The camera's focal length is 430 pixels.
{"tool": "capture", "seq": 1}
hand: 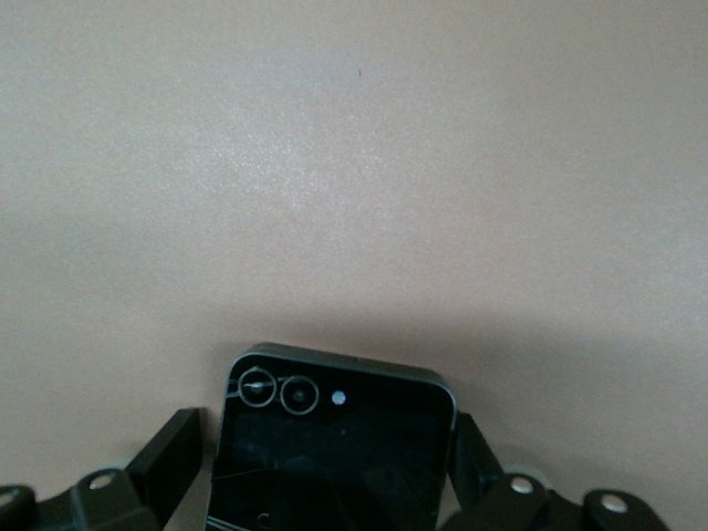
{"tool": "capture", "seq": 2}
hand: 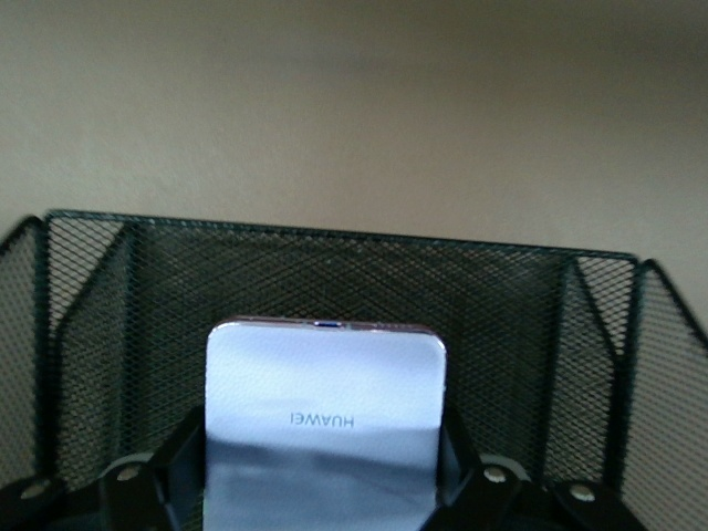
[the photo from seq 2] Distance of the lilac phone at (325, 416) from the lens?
137 millimetres
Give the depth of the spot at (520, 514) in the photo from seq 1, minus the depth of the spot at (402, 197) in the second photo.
-142 millimetres
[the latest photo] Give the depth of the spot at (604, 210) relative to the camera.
244 millimetres
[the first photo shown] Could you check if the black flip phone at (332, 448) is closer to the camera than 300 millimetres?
Yes
